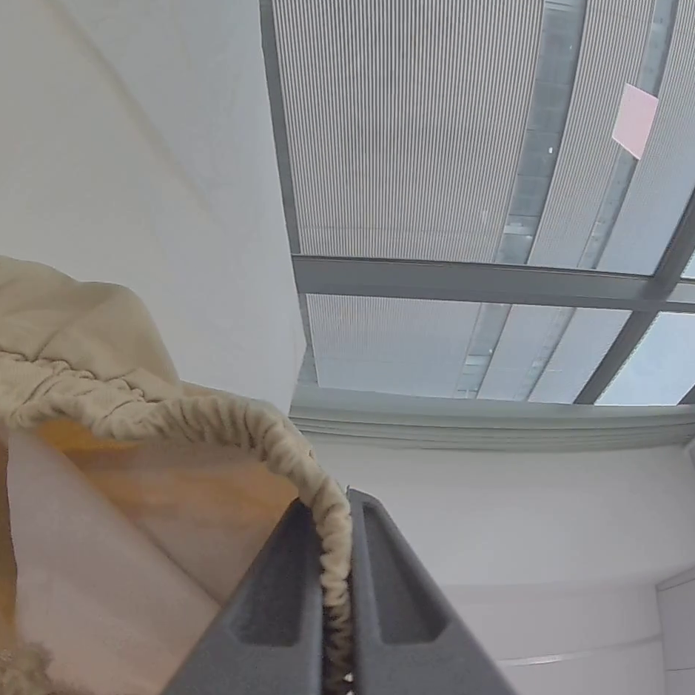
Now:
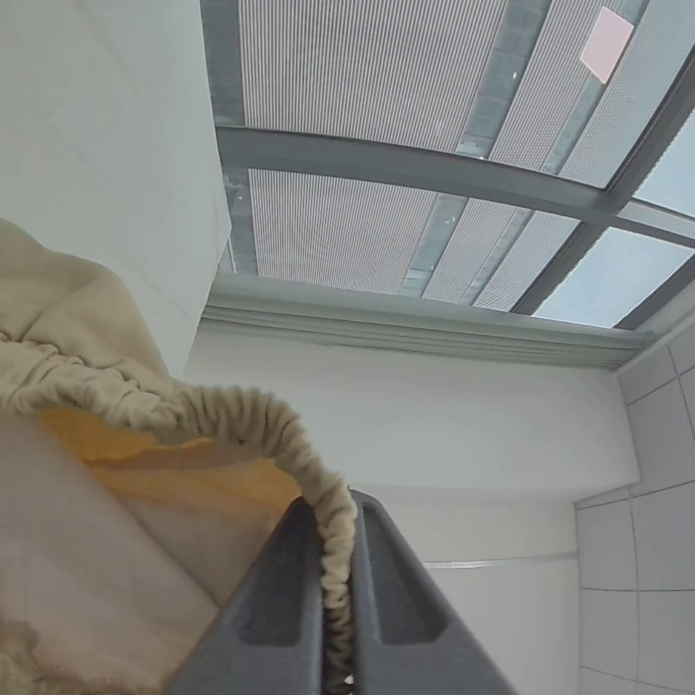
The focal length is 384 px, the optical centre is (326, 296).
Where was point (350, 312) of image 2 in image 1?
[420, 417]
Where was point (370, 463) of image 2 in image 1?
[450, 559]
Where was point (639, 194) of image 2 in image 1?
[687, 273]
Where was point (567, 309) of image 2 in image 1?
[630, 392]
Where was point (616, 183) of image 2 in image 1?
[663, 268]
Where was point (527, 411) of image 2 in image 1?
[600, 498]
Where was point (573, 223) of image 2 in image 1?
[625, 314]
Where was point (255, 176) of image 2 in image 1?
[318, 296]
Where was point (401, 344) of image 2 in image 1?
[470, 443]
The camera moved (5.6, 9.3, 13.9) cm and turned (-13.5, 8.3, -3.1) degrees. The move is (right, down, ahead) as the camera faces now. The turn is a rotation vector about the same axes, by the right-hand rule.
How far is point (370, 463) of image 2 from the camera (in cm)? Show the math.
Match in image 1: (450, 559)
Lens distortion: too large to triangulate
Depth ~ 188.2 cm
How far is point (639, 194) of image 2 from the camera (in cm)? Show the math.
Match in image 1: (687, 273)
Lens distortion: too large to triangulate
Depth ~ 141.9 cm
